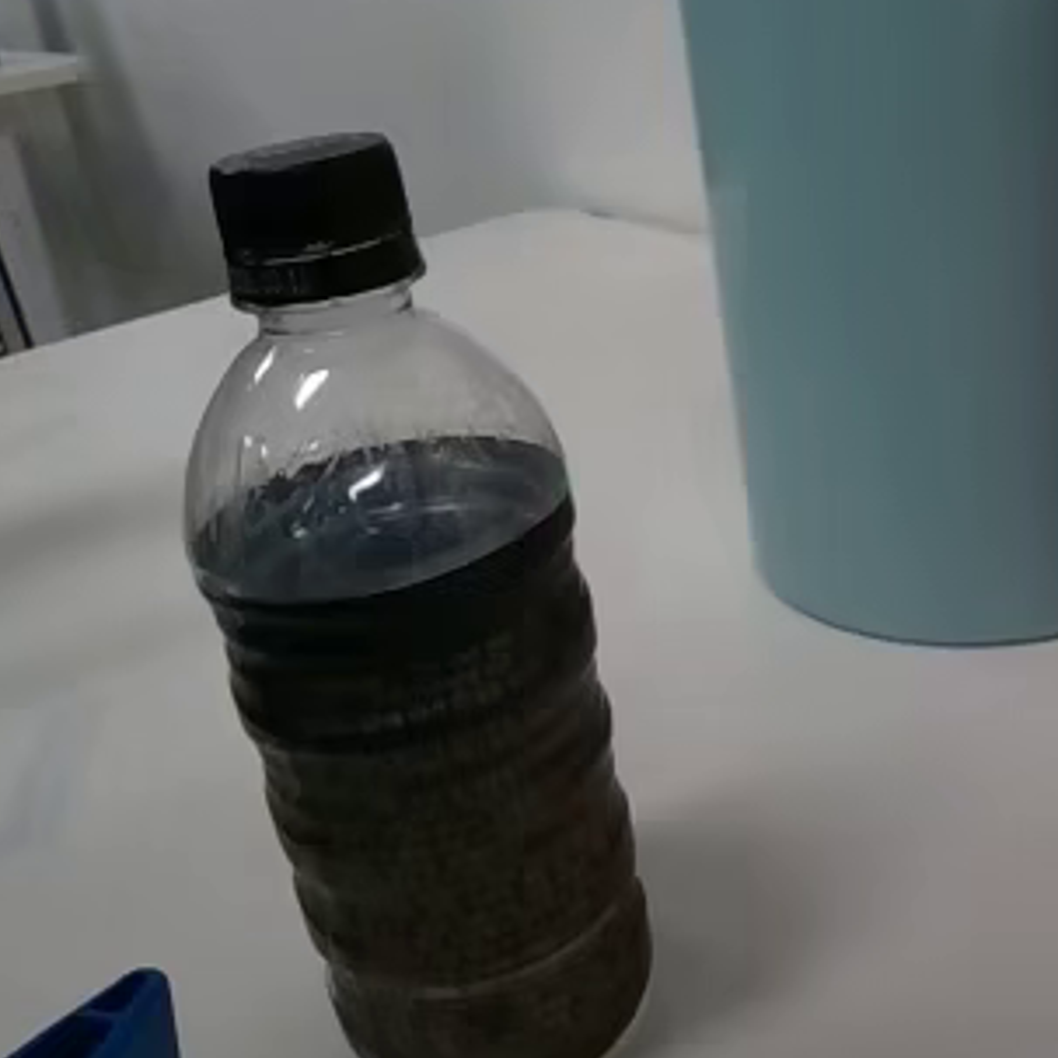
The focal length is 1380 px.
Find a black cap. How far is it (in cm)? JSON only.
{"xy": [305, 221], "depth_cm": 21.4}
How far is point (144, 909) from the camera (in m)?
0.350
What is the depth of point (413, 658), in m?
0.229
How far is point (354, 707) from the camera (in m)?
0.233
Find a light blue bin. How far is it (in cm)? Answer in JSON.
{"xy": [937, 120], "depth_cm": 33.5}
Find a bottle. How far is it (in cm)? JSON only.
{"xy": [385, 553], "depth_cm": 22.3}
